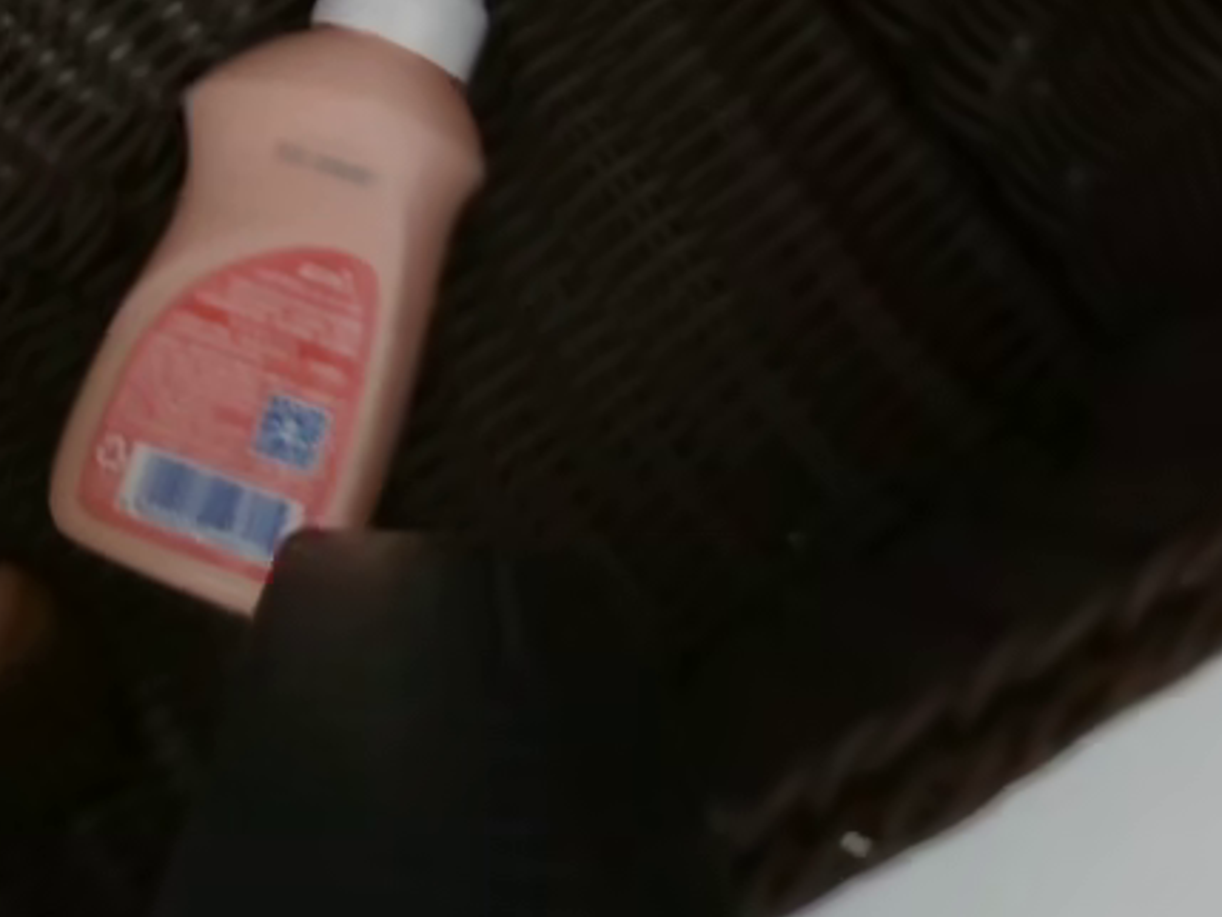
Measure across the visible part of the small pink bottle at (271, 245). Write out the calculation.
Physical size ≈ 4.6 cm
Endpoints: (173, 209), (432, 306)
Apparent size = √((432 - 173)² + (306 - 209)²) = 277 px
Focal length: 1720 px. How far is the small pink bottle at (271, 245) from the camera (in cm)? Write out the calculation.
Distance = focal length × physical size / apparent size = 1720 × 4.6 / 277 = 28.6 cm
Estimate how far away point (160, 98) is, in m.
0.299
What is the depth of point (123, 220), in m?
0.315
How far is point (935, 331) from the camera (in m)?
0.289
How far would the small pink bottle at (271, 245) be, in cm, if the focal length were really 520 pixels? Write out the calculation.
Distance = focal length × physical size / apparent size = 520 × 4.6 / 277 = 8.6 cm
